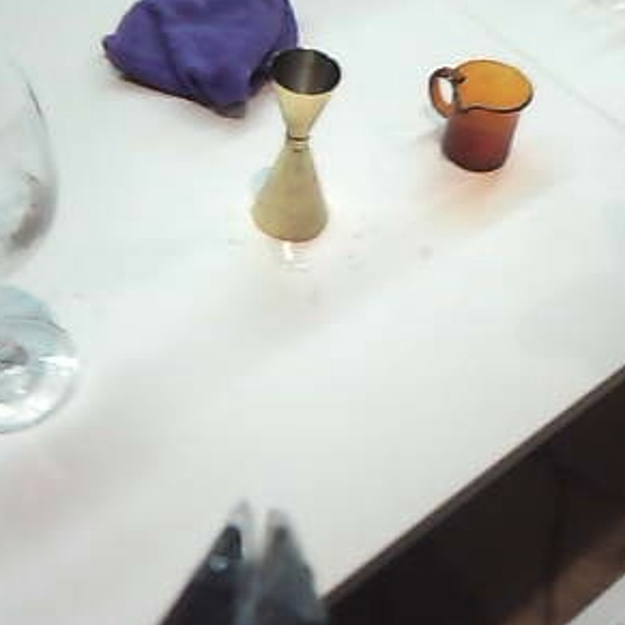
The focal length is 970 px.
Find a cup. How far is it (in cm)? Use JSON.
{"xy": [490, 93], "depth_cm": 69.0}
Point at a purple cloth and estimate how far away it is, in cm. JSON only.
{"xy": [198, 46], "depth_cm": 72.8}
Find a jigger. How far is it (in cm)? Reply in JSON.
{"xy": [291, 207], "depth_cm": 62.5}
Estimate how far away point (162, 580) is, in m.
0.478
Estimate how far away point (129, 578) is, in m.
0.478
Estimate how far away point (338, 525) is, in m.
0.508
